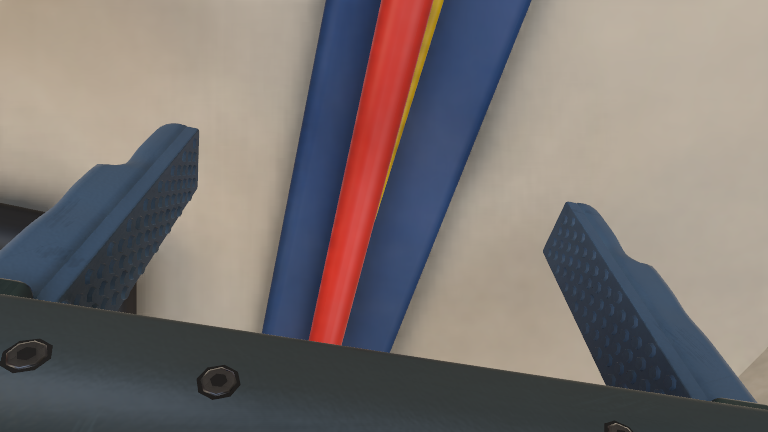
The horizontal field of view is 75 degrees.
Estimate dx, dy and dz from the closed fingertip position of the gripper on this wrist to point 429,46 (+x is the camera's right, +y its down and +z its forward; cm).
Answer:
(1.4, -4.5, 0.0)

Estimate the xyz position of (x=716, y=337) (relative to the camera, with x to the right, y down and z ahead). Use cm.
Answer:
(15.9, 5.8, 23.8)

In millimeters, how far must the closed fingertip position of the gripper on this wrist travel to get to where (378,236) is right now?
42

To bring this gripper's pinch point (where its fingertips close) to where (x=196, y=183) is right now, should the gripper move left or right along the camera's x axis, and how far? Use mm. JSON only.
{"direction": "left", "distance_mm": 55}

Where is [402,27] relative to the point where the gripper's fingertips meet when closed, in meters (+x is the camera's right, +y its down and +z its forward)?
(0.005, -0.045, -0.016)

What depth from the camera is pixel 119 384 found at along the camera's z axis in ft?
0.178

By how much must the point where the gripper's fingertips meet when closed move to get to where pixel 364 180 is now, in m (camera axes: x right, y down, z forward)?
(-0.006, -0.005, 0.010)

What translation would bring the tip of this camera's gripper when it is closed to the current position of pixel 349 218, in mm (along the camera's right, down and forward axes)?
(-12, 8, 18)

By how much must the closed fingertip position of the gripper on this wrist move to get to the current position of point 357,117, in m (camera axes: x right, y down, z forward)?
(-0.008, -0.024, 0.003)

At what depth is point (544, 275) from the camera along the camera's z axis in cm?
21.8

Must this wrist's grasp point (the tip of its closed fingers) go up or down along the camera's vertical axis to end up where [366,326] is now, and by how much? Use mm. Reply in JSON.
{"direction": "down", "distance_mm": 55}

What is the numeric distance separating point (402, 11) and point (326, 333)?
12.5cm

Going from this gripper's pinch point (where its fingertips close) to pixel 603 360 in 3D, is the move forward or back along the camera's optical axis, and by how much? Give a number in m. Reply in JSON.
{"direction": "back", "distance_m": 0.033}

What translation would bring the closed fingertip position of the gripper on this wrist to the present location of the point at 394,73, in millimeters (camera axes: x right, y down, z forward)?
(3, -34, -9)

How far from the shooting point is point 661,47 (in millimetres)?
165

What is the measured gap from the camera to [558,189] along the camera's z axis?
19.4cm

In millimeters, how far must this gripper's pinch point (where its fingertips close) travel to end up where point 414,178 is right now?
28

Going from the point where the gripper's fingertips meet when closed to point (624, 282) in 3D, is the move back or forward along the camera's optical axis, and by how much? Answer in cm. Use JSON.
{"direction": "back", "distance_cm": 3.2}
